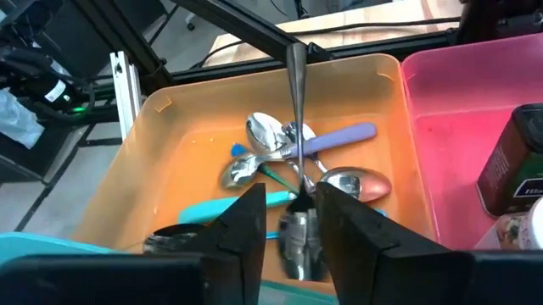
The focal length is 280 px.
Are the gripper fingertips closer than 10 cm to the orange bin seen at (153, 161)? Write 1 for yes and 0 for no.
0

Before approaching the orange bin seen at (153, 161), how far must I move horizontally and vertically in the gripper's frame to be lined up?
left: 13.6 cm, down: 5.9 cm

